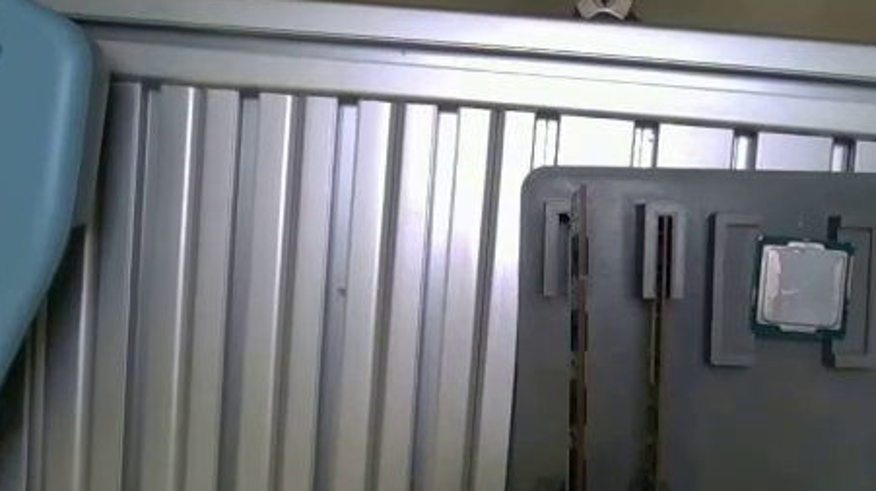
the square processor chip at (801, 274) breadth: 0.03 metres
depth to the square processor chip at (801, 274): 0.29 metres
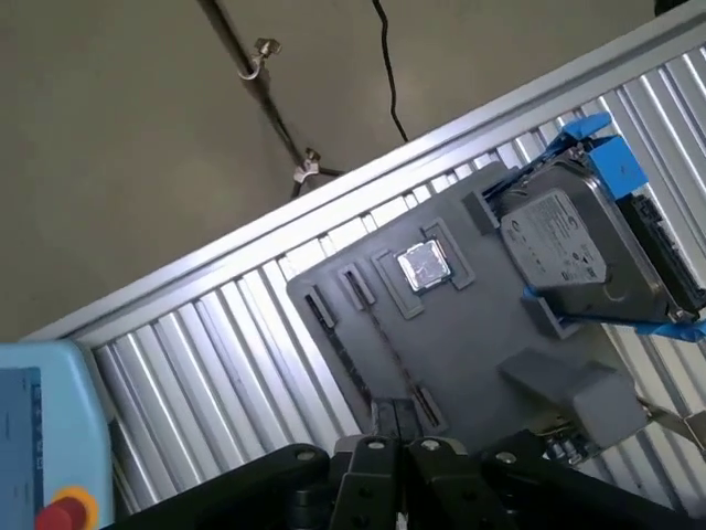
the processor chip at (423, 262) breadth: 0.03 metres
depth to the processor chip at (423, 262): 0.34 metres
